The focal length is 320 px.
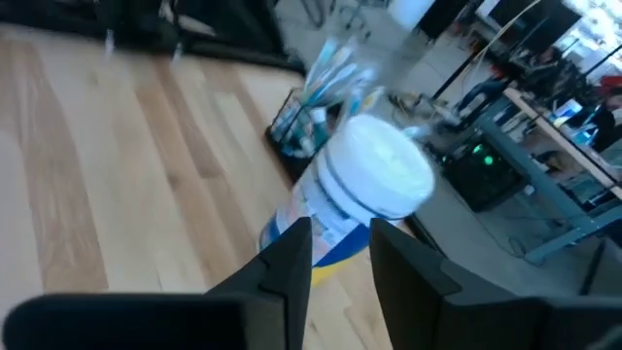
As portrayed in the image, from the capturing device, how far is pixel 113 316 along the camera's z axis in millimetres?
35

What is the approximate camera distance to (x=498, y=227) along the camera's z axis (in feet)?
9.69

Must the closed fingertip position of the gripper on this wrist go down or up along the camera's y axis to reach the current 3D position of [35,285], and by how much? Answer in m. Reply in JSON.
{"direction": "down", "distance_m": 0.076}

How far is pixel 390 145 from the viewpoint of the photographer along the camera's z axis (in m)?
0.30

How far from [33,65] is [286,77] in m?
0.47

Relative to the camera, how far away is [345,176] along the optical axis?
0.28 meters

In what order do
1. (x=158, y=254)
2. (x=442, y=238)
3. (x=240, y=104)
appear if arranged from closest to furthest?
(x=158, y=254)
(x=240, y=104)
(x=442, y=238)

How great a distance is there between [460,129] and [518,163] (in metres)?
1.15

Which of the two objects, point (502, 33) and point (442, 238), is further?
point (502, 33)

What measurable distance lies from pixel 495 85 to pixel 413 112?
889 mm

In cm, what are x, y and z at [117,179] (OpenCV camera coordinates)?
(-22.9, 0.4, 36.9)

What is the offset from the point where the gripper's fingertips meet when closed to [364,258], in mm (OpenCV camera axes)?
(74, 111, 390)

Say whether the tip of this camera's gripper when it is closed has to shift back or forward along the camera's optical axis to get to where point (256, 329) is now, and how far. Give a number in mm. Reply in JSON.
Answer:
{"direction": "back", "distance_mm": 69}

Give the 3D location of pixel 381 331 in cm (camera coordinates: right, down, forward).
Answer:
(9.5, 21.0, 42.6)

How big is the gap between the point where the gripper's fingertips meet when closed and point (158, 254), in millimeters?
297

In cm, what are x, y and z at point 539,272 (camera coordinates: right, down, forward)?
(204.8, 86.4, 280.0)

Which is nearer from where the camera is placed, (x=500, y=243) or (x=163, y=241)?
(x=163, y=241)

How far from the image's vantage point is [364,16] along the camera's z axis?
5335 millimetres

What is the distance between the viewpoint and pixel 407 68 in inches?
188.00

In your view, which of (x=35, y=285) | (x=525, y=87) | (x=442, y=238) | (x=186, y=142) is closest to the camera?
(x=35, y=285)

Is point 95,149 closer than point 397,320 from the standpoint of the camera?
No

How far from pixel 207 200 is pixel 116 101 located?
0.20 m

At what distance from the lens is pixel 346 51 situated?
48.6cm

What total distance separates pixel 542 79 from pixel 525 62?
0.23 meters

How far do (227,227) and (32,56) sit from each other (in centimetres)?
34.6

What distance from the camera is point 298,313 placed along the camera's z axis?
75 mm

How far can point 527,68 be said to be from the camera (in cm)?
300.8
